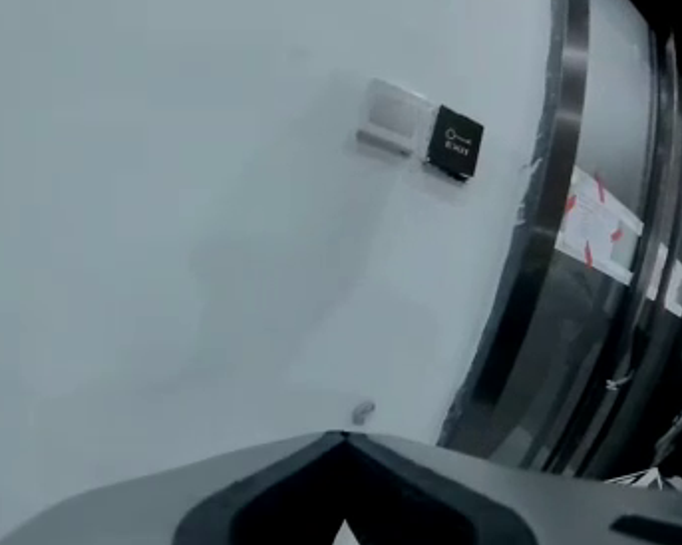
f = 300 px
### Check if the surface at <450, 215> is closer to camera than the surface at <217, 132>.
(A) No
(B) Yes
(A) No

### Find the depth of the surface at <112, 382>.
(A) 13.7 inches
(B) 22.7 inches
(A) 13.7 inches

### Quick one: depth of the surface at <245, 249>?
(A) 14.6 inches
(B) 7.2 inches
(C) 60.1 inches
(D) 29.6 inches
(A) 14.6 inches

